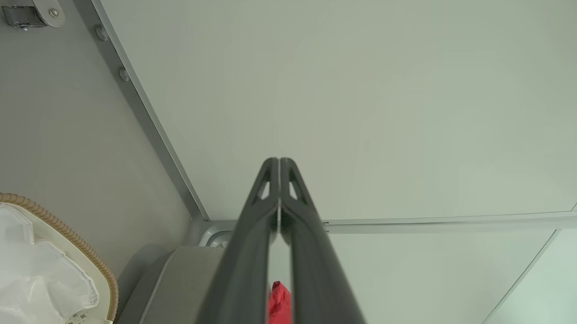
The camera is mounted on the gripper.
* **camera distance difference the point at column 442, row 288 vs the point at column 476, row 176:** 331 millimetres
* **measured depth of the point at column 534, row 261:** 858 millimetres
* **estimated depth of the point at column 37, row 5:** 369 millimetres
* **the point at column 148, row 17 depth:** 500 millimetres
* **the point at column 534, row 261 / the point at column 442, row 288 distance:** 305 millimetres
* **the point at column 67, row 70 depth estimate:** 481 millimetres
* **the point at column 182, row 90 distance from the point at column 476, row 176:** 760 millimetres
